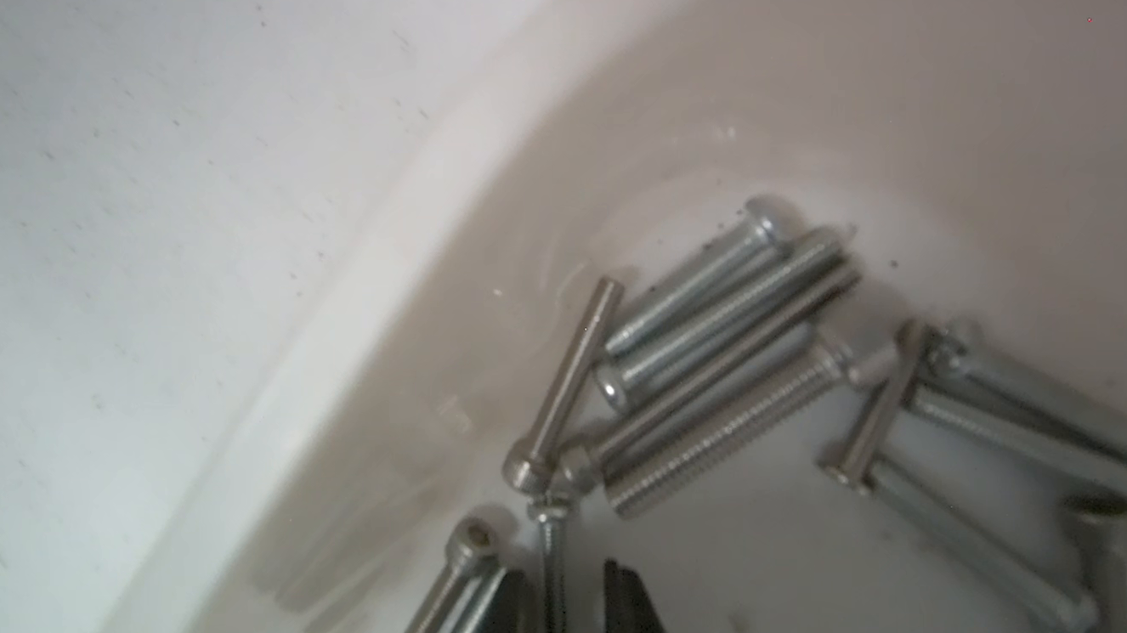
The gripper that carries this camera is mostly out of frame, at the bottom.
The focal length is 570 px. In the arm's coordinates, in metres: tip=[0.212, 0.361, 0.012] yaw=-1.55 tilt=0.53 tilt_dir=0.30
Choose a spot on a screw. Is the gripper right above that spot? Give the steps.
Screw: at (470, 547)
Spot straight below the gripper: (558, 599)
Offset right in the picture ≈ -0.016 m
Offset up in the picture ≈ 0.007 m
Picture right, in the arm's axes = (cos(yaw), sin(yaw)) = (cos(-1.55), sin(-1.55)) = (0.021, -1.000)
Picture up, in the arm's axes = (-sin(yaw), cos(yaw)) = (1.000, 0.021)
Move = offset right * picture right + offset up * picture up = -0.016 * (0.021, -1.000) + 0.007 * (1.000, 0.021) = (0.007, 0.016) m
Goal = tip + move = (0.212, 0.361) + (0.007, 0.016) = (0.219, 0.377) m
Length of the move = sqrt(0.007^2 + 0.016^2) = 0.017 m
Lined up (within 0.02 m)? 0.017 < 0.02, so yes
